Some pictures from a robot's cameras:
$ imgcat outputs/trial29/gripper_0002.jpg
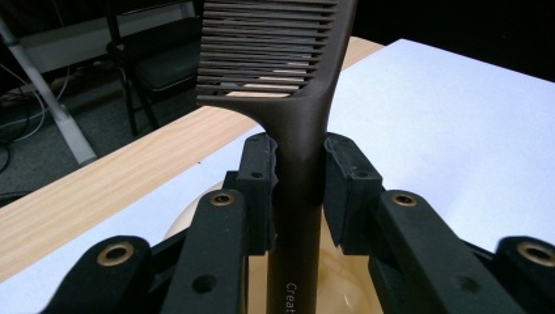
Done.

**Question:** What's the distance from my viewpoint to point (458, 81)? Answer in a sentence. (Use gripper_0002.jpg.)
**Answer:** The depth is 367 mm.

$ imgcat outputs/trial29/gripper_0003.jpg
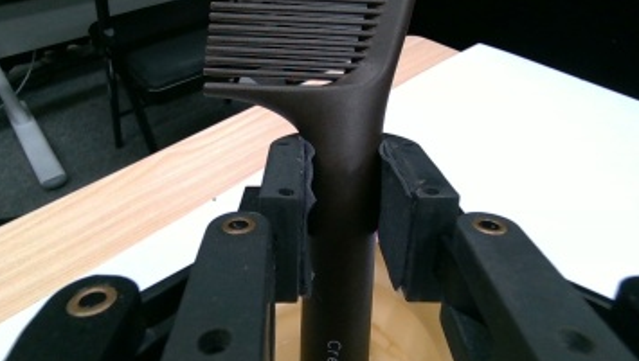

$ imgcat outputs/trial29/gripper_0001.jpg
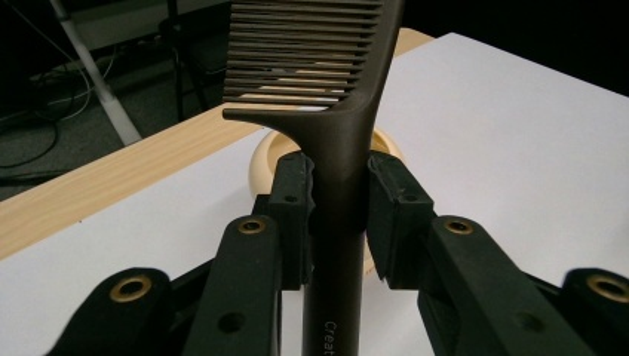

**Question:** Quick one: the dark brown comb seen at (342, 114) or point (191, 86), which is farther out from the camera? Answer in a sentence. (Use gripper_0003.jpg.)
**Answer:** That would be point (191, 86).

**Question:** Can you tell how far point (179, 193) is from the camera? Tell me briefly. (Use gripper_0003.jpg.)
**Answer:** 313 mm from the camera.

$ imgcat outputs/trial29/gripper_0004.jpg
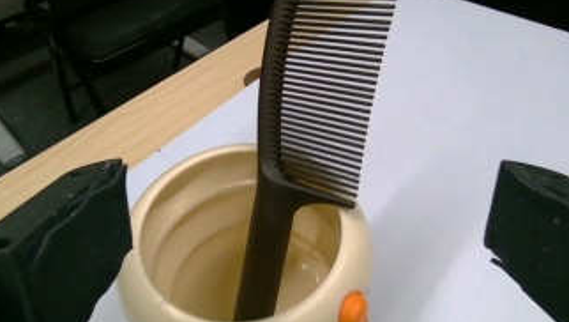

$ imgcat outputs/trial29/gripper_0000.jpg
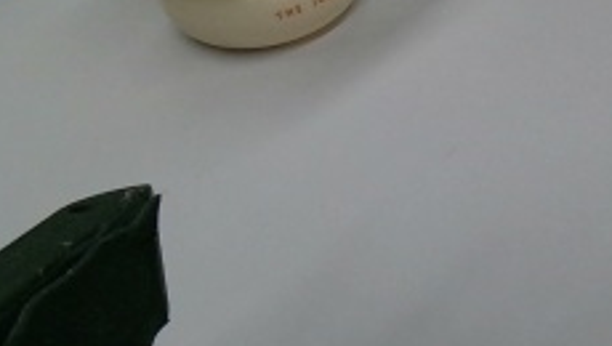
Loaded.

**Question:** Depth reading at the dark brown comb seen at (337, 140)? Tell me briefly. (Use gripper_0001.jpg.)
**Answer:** Depth: 98 mm.

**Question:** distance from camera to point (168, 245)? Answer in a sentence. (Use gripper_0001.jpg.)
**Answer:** I'd estimate 269 mm.

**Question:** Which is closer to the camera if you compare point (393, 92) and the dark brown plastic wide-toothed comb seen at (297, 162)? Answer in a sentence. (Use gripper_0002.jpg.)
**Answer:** It's the dark brown plastic wide-toothed comb seen at (297, 162).

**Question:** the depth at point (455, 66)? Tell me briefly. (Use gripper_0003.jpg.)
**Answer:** Estimated at 443 mm.

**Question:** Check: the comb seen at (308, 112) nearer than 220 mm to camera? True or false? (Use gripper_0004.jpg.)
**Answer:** true

